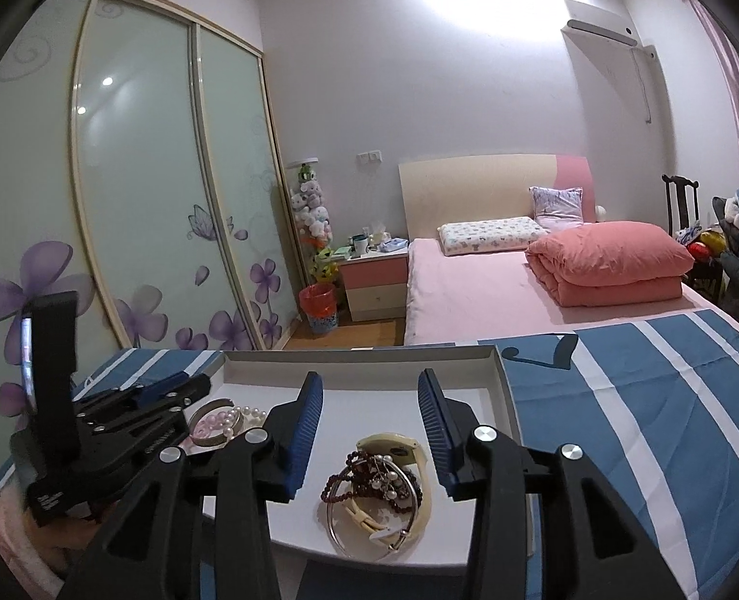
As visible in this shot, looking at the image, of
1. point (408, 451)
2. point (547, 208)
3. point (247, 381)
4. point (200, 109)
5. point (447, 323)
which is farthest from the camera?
point (547, 208)

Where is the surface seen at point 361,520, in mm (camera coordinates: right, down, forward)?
(-5, 131, 142)

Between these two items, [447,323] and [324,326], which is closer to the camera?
[447,323]

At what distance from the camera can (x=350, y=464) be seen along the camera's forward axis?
177 mm

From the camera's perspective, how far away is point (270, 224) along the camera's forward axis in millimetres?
1921

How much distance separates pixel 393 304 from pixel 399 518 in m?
1.84

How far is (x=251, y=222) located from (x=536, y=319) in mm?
1606

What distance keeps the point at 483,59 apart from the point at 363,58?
87.7cm

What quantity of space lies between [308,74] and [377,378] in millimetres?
2352

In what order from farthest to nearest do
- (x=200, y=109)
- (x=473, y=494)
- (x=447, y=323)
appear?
(x=200, y=109)
(x=447, y=323)
(x=473, y=494)

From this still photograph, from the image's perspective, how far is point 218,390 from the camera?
0.33 m

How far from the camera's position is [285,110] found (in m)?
1.89

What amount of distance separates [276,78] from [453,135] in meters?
1.44

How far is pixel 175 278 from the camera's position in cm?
110.6

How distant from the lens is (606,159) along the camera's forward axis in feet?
5.17

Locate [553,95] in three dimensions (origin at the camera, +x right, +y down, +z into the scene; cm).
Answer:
(135.7, -152.2, 149.9)

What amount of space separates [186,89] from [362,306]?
1769 mm

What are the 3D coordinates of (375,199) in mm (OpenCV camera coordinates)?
(41, -720, 2068)

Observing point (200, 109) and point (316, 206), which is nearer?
point (200, 109)

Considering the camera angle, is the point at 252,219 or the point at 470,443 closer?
the point at 470,443

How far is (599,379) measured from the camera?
0.23 meters

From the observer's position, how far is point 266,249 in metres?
1.86

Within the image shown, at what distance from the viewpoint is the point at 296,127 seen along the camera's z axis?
193.1 cm
